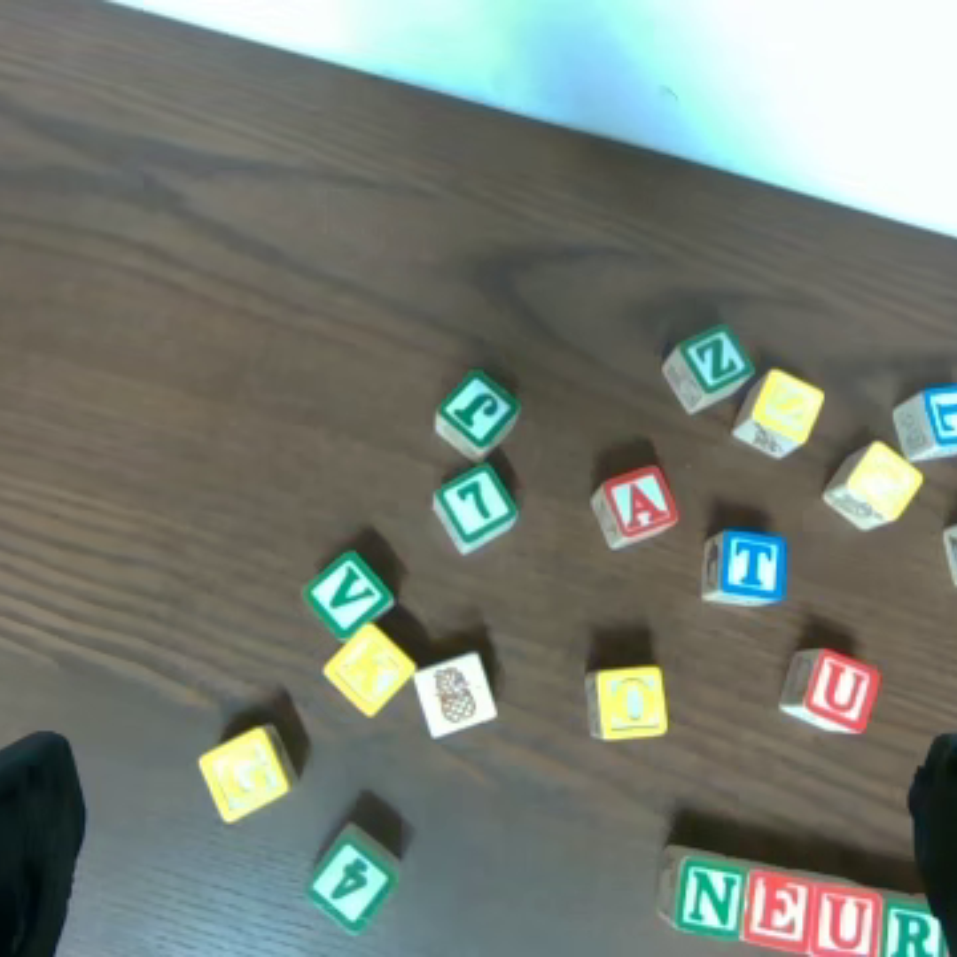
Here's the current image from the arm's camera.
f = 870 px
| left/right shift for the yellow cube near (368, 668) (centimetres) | left 5.4 |
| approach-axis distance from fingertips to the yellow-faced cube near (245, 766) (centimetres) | 20.5 |
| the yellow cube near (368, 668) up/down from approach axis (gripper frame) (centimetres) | down 17.1 |
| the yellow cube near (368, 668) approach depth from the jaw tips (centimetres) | 23.5 |
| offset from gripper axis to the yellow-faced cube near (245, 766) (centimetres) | left 10.4, down 20.0 |
